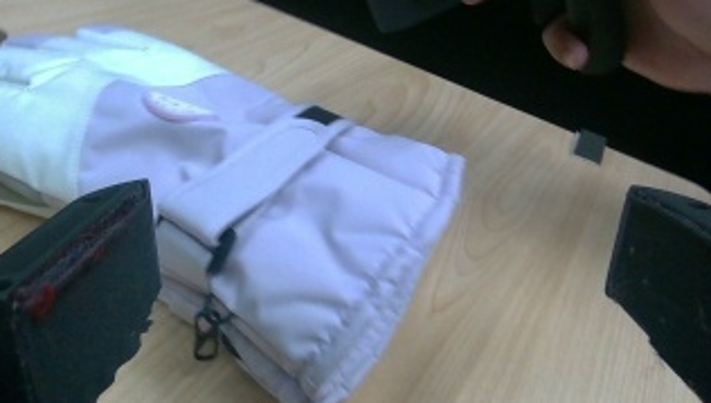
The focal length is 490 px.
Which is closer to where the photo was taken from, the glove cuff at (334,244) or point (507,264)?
The glove cuff at (334,244).
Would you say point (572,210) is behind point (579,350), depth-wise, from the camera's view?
Yes.
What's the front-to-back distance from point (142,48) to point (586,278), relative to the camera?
3.9cm.
